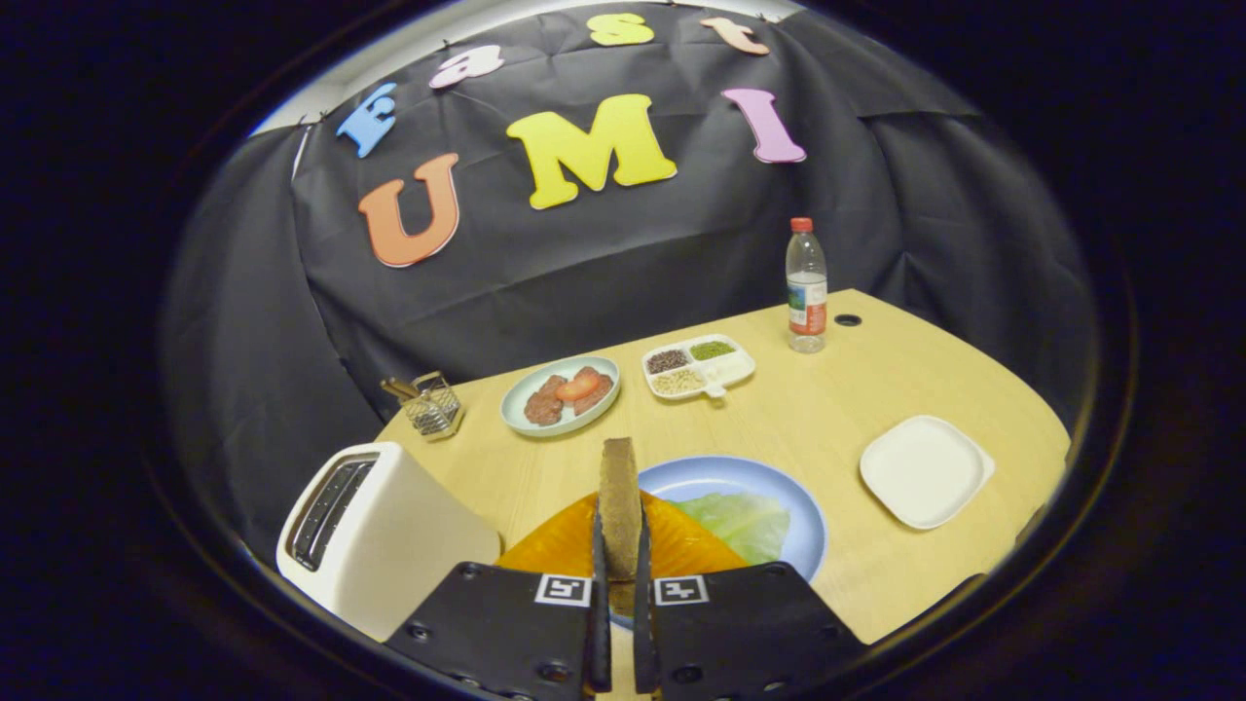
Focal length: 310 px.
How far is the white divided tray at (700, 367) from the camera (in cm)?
47.5
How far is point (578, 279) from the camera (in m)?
0.70
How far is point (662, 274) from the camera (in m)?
0.71
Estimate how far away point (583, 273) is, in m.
0.69
